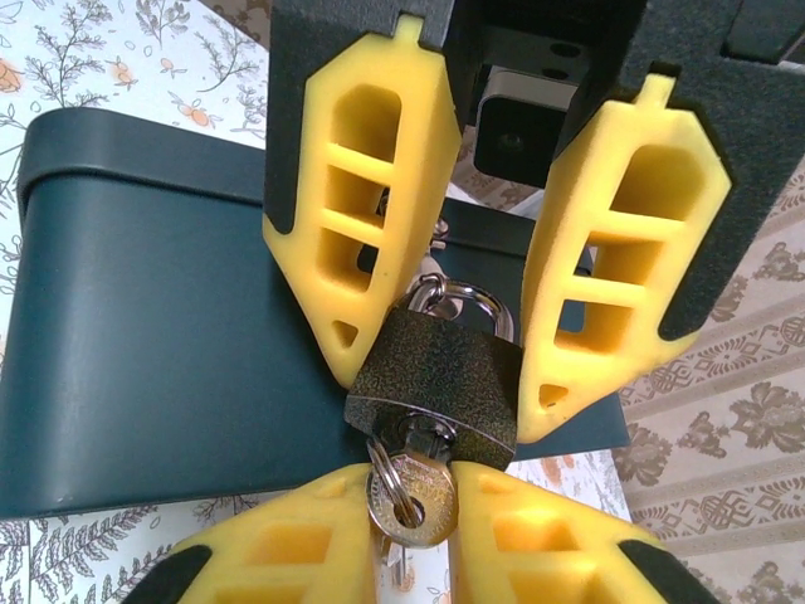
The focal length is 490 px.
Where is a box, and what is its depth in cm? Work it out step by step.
Position in the image: (151, 365)
Edges: (142, 121), (185, 498)
Span in the image = sqrt((185 - 142)^2 + (498 - 121)^2) = 379 px
Actual span: about 7.5 cm
Depth = focal length * actual span / span in the image = 490 * 7.5 / 379 = 9.7 cm
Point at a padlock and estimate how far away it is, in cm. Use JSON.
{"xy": [434, 384], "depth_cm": 8.7}
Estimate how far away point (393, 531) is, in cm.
7.9
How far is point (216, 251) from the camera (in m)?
0.103
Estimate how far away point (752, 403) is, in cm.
48.2
